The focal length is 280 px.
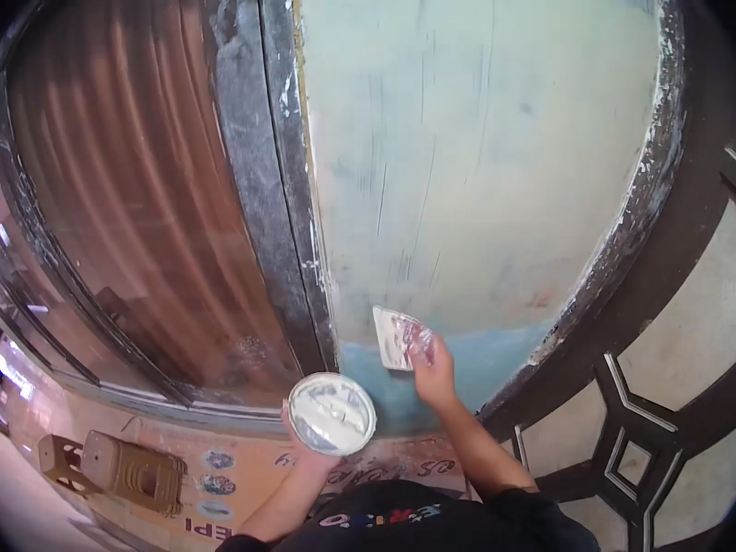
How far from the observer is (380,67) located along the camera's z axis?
248 millimetres

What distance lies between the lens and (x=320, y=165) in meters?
0.332

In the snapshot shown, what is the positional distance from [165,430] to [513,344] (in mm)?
1961

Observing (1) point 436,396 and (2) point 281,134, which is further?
(1) point 436,396

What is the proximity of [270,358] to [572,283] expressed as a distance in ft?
4.797

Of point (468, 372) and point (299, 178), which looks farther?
point (468, 372)

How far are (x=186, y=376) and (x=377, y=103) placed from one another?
6.125 feet

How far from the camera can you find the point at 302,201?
370 mm

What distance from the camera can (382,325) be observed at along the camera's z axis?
47.5cm

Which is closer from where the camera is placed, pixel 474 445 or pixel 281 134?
pixel 281 134

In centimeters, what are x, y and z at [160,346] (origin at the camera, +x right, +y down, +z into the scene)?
(-105.7, 35.4, 112.3)

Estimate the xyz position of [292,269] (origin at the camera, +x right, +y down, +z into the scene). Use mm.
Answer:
(-126, -11, 465)

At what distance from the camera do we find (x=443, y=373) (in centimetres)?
41.1

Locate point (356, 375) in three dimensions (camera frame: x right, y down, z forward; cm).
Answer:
(-2.8, 26.3, 71.3)

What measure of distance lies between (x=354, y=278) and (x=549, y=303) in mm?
455

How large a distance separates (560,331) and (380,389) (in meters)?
0.549

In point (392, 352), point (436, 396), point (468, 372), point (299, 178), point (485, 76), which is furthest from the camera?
point (468, 372)

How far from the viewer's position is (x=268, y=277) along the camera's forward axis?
1.571 ft

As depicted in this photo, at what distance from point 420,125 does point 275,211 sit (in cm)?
23.0

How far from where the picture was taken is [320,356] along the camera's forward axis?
0.665 metres

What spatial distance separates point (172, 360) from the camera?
4.146 ft

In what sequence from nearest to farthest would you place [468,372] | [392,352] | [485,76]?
[485,76], [392,352], [468,372]

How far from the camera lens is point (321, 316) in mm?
544
